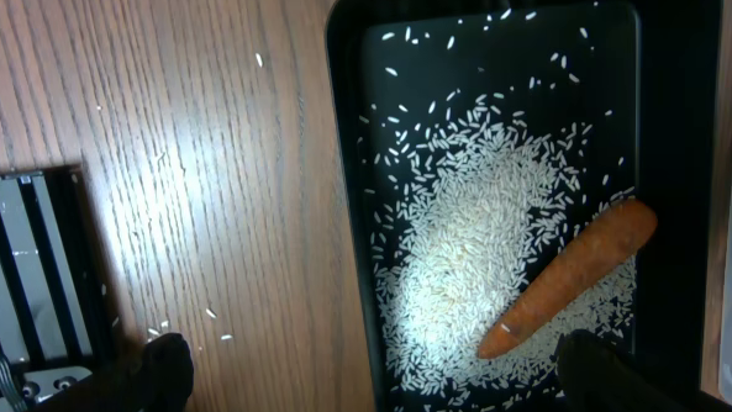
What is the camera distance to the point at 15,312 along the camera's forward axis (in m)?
0.220

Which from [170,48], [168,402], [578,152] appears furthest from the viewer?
[578,152]

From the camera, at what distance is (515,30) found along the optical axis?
0.219m

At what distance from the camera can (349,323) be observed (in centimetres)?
24.9

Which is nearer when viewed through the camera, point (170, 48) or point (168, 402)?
point (168, 402)

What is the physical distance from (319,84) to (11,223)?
178 millimetres

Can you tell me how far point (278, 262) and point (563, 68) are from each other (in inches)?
7.81

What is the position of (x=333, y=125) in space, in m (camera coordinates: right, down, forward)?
(-0.018, -0.045, 0.225)

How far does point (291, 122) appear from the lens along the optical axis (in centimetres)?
22.3

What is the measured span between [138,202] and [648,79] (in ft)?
0.977

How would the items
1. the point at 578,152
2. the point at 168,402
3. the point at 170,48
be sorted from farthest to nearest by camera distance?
the point at 578,152, the point at 170,48, the point at 168,402

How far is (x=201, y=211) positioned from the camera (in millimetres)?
230

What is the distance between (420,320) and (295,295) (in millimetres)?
78

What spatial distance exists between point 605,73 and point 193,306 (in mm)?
277

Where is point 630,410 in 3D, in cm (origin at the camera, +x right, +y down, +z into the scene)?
(4.4, 3.4, 6.4)

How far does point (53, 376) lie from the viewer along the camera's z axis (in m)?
0.224

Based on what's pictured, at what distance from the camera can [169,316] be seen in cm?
24.1

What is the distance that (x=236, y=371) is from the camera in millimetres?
251

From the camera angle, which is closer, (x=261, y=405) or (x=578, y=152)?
(x=578, y=152)

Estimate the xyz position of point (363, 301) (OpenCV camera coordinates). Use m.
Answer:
(-0.001, 0.057, 0.240)

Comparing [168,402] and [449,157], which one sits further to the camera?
[449,157]

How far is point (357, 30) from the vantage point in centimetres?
21.2

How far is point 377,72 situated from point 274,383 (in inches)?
7.86
